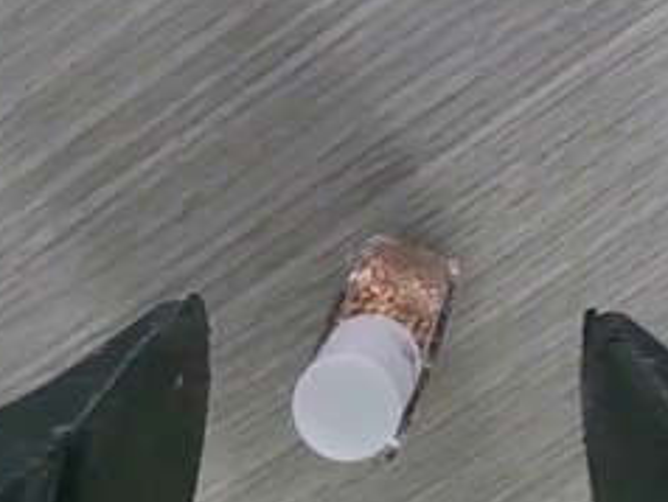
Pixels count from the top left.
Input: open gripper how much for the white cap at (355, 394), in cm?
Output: Around 1.4 centimeters
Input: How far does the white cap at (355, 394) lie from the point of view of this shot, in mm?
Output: Around 151 millimeters
